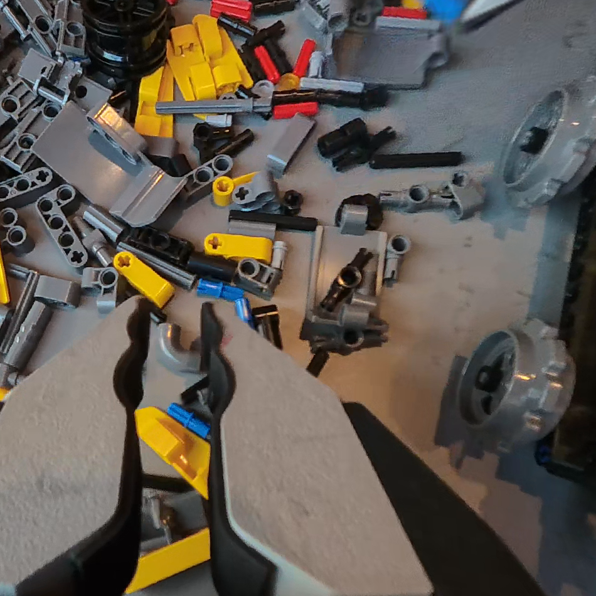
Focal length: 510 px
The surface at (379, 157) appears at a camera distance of 7.9 inches.
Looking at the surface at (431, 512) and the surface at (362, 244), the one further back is the surface at (362, 244).
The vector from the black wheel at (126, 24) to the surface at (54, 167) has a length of 2.1 inches.
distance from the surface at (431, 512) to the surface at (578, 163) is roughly 5.2 inches
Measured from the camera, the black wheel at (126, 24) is 6.9 inches away.
